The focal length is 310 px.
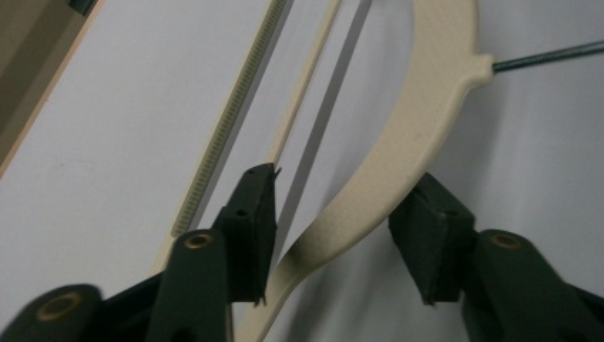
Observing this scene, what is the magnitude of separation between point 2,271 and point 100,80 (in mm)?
162

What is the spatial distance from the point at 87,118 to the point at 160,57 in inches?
3.24

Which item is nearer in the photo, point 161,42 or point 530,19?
point 530,19

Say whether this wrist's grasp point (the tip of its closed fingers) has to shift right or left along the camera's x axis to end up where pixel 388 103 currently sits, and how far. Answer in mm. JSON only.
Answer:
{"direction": "right", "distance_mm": 26}

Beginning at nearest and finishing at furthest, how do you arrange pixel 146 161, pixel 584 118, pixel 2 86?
pixel 584 118 → pixel 146 161 → pixel 2 86

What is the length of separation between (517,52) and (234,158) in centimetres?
12.8

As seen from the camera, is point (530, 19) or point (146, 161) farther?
point (146, 161)

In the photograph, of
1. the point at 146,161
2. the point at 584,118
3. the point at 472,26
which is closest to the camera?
the point at 472,26

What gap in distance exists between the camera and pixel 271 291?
0.085 metres

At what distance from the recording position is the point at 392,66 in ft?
0.441

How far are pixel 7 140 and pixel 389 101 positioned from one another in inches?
56.32

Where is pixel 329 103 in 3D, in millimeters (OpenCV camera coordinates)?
(13, -31, 143)

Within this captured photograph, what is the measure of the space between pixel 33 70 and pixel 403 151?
1.468 m

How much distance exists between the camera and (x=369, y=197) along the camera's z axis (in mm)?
71

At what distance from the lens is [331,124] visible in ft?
0.453

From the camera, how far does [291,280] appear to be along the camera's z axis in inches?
3.24

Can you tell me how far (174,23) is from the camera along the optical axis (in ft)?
0.784

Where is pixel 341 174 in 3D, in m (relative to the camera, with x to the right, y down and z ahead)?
(0.016, 0.001, 0.127)

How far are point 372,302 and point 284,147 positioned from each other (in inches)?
3.00

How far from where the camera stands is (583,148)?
9.2cm

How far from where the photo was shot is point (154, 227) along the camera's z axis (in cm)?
16.7

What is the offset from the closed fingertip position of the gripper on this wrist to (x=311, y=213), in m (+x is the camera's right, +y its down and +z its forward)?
(-0.006, 0.010, 0.014)

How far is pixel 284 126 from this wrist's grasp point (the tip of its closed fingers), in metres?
0.050

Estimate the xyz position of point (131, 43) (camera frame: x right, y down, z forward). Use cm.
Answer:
(-14.5, -10.8, 26.1)

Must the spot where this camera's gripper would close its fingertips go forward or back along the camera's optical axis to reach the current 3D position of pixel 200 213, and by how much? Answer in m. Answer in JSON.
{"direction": "forward", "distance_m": 0.041}

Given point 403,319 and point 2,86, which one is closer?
point 403,319

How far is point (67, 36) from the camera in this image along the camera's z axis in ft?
3.807
